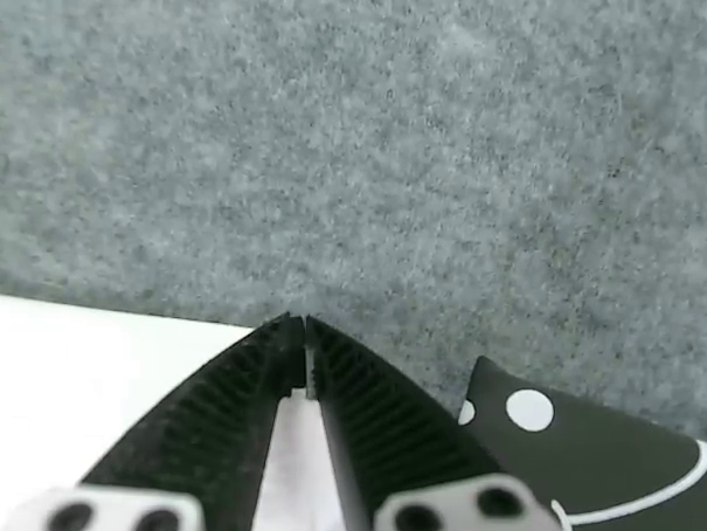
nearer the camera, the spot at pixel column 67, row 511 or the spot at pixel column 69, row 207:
the spot at pixel column 67, row 511
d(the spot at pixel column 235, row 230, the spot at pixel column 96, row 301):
0.037 m
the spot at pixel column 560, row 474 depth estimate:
0.133 m
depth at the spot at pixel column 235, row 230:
0.133 m
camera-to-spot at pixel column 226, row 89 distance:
0.132 m
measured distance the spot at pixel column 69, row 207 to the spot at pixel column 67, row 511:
0.076 m
